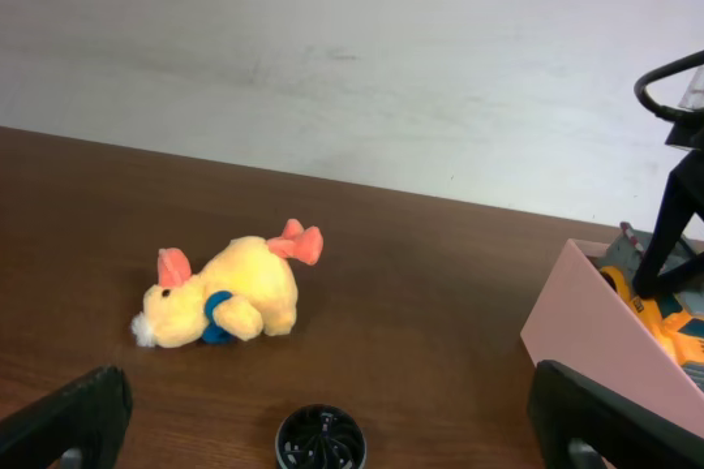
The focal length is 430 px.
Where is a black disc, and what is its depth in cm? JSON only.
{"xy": [321, 440], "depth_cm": 23.7}
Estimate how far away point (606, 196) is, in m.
0.60
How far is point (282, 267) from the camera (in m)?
0.33
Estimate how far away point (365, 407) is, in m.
0.29
